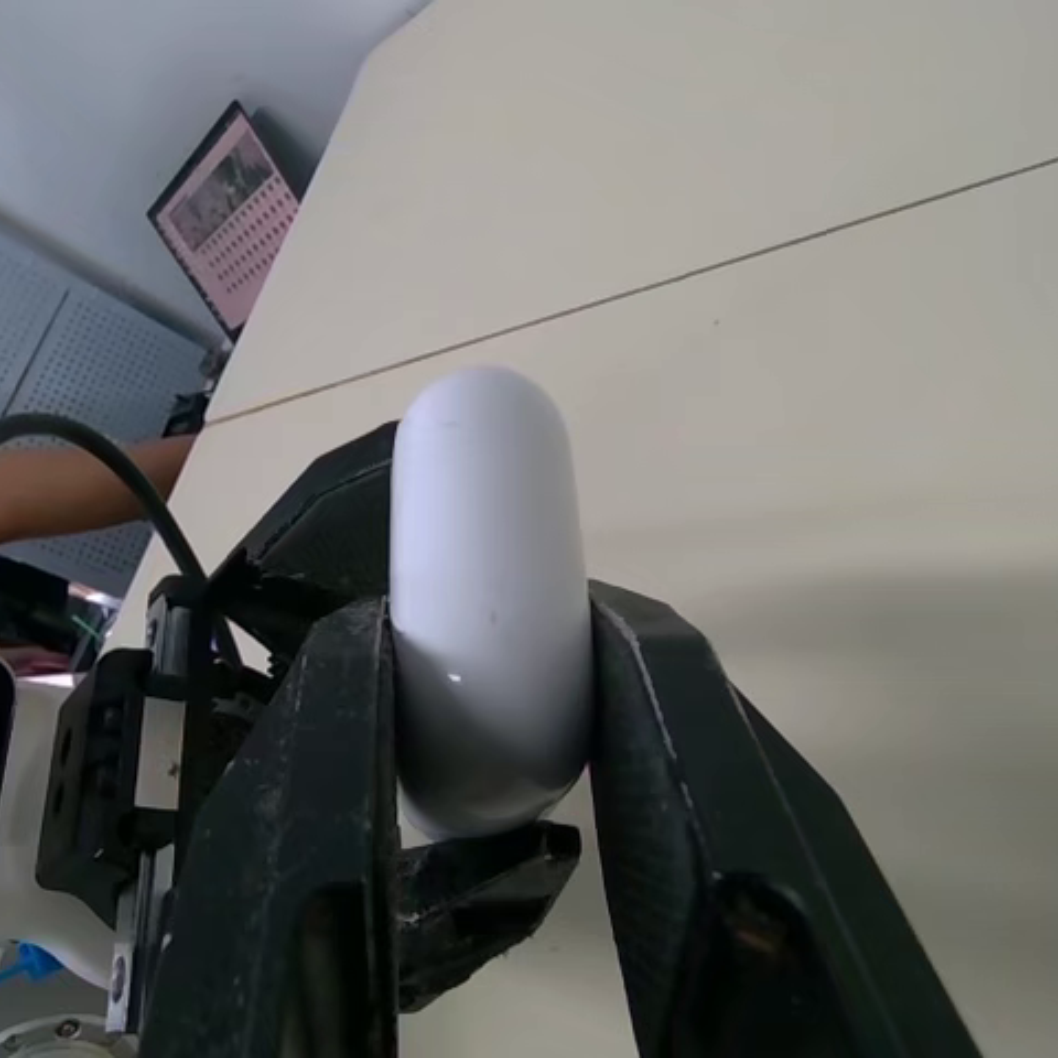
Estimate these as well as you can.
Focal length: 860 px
What's the minimum gripper opening that fits around the case at (488,583)? No need to be exact.
0.02 m.
What length does the case at (488,583) have? No need to be exact.
0.05 m.
At what distance from the camera does the case at (488,583) appear? No need to be exact.
0.08 m.
